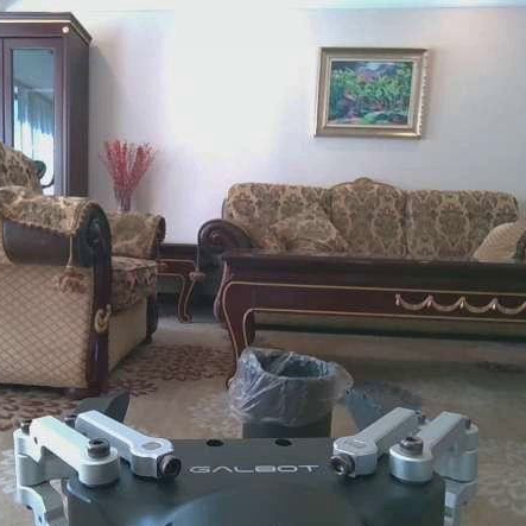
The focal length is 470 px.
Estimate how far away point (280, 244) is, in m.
3.039
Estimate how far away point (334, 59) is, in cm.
347.6
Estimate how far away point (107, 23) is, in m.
3.607
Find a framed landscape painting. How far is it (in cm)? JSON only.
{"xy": [372, 88], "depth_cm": 347.8}
